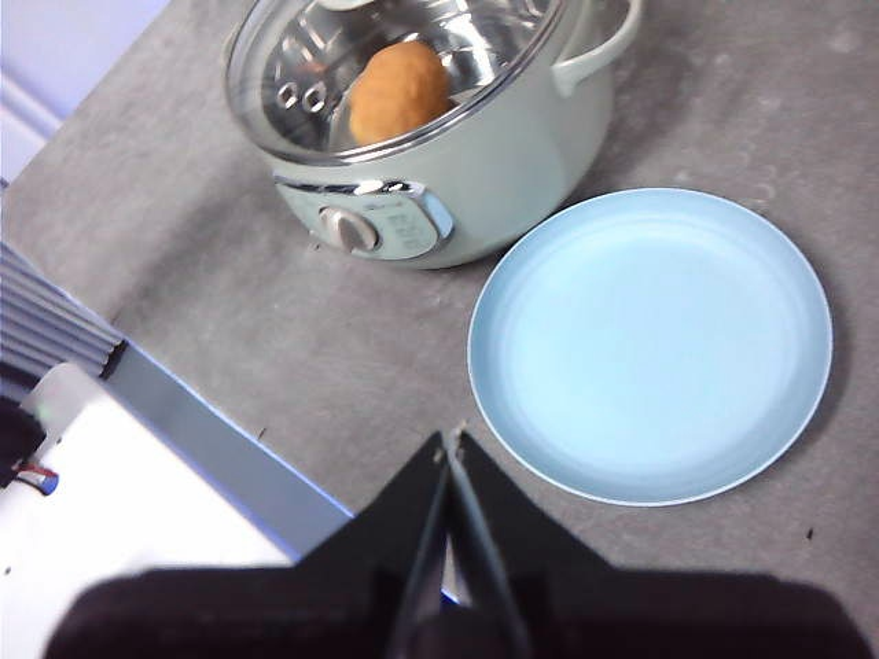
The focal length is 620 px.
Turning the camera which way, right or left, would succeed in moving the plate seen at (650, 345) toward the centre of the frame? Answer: right
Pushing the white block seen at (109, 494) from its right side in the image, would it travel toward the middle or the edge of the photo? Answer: the edge
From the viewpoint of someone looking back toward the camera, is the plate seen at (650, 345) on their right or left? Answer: left
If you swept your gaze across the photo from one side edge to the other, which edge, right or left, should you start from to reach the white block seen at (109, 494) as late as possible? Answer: right
